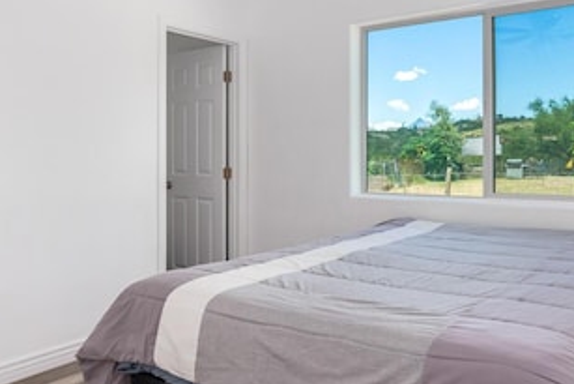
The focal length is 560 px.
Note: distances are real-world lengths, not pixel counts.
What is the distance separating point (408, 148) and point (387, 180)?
0.88 ft

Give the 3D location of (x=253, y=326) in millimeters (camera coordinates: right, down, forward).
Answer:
(-96, 393, 1696)

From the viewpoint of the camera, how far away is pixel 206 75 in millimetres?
4445

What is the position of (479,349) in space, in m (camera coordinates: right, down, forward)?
(0.45, 0.36, 1.31)

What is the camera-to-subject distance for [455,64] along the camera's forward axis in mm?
3480

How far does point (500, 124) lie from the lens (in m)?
3.29

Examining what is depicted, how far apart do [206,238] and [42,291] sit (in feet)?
5.13

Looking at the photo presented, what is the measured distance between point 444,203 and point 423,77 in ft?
2.79

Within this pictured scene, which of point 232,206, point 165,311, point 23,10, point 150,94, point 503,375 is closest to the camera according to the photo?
point 503,375

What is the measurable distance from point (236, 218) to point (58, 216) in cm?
144

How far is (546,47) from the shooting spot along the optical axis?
3.11m

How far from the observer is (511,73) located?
3228 mm

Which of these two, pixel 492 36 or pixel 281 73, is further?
pixel 281 73

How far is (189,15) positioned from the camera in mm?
3858

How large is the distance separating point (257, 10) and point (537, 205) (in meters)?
2.50

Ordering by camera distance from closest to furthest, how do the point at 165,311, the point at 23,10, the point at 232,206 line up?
1. the point at 165,311
2. the point at 23,10
3. the point at 232,206

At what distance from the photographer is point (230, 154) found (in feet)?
14.2

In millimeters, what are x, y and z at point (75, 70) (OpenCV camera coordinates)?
(-1206, -705, 3228)

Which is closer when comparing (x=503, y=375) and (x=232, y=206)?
(x=503, y=375)

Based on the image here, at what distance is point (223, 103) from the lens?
170 inches

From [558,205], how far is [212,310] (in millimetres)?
2099

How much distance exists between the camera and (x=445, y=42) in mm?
3520
